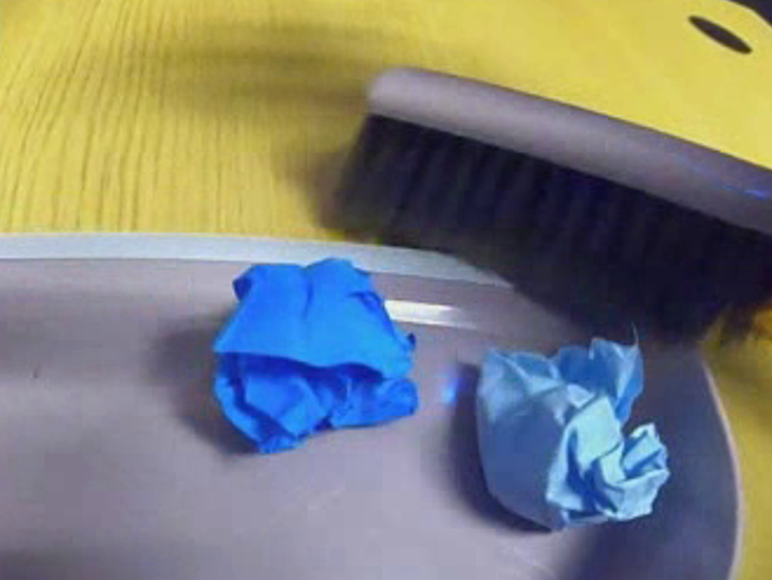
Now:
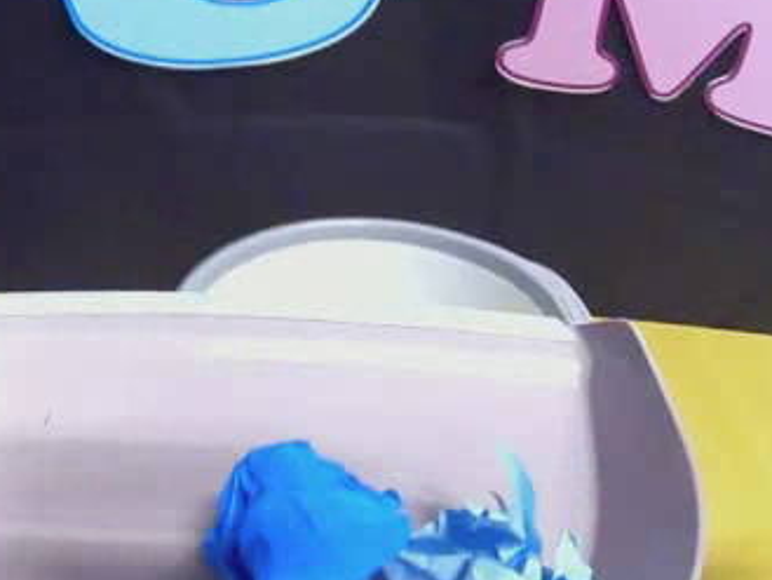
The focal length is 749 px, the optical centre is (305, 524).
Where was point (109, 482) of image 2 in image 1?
moved
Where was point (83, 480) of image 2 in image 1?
moved
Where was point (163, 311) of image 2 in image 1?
moved
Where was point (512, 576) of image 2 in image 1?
moved
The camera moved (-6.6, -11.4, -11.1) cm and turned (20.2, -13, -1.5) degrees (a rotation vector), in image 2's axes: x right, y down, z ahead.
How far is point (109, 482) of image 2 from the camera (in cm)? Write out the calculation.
Same point in image 1: it moved, so can't triangulate
Estimated depth ≈ 16.3 cm
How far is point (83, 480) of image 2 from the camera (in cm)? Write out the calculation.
Same point in image 1: it moved, so can't triangulate
Estimated depth ≈ 16.3 cm
